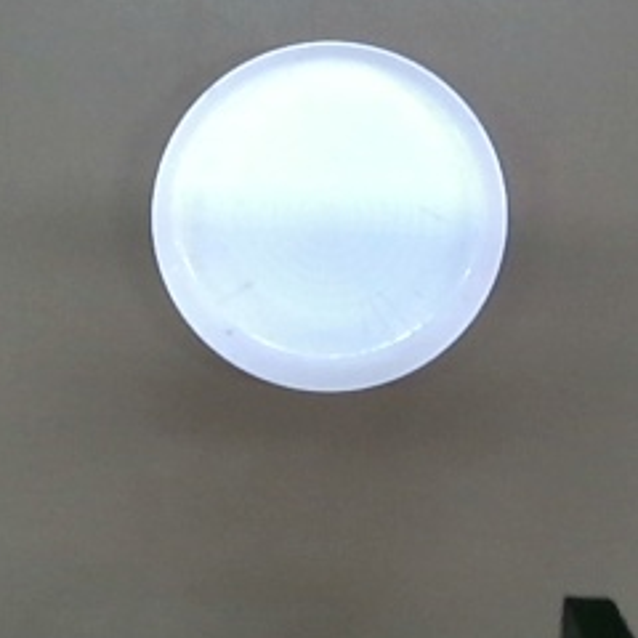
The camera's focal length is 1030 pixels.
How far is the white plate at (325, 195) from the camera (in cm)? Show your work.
Actual size: about 18.4 cm
Edge pixels: (152, 216), (506, 216)
Size in the image = 506 - 152 = 354 px
Distance from the camera = focal length * actual size / size in the image = 1030 * 18.4 / 354 = 53.5 cm
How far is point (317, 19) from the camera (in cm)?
53.2
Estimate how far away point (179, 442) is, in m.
0.572
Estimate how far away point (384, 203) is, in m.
0.544
